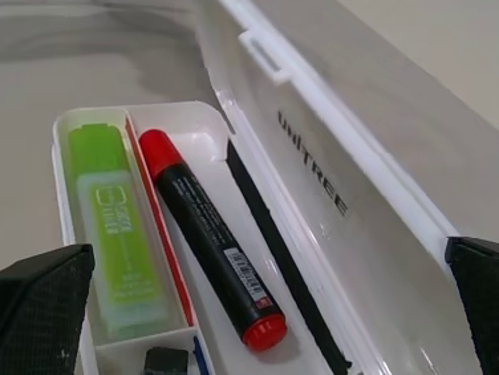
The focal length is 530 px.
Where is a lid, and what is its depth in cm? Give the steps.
Pixel: (97, 149)
Endpoints: (70, 152), (124, 144)
Apparent size = √((124 − 70)² + (152 − 144)²) = 55 px
Real size ≈ 2.5 cm
Depth = focal length × real size / apparent size = 530 × 2.5 / 55 = 24.1 cm
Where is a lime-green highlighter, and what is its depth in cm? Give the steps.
Pixel: (129, 289)
Endpoints: (87, 237), (142, 224)
Apparent size = √((142 − 87)² + (237 − 224)²) = 57 px
Real size ≈ 2.3 cm
Depth = focal length × real size / apparent size = 530 × 2.3 / 57 = 21.4 cm
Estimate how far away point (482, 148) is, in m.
0.337
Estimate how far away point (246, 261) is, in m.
0.214
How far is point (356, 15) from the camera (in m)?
0.466
